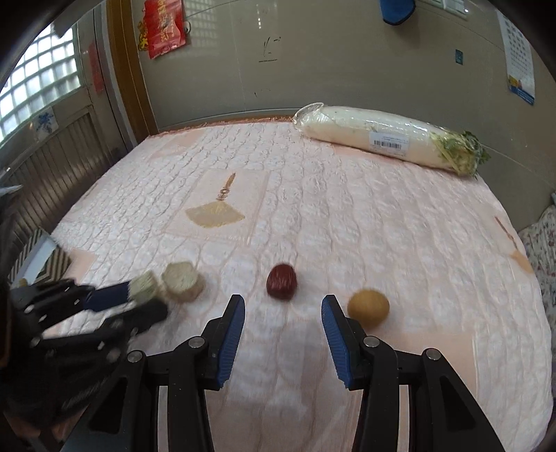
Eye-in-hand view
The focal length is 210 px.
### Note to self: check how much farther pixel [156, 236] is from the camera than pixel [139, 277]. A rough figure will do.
Estimated 7 cm.

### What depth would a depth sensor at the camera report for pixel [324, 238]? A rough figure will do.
Looks like 19 cm.

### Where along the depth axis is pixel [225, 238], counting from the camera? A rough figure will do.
Around 20 cm.

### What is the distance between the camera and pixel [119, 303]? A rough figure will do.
Looks like 13 cm.

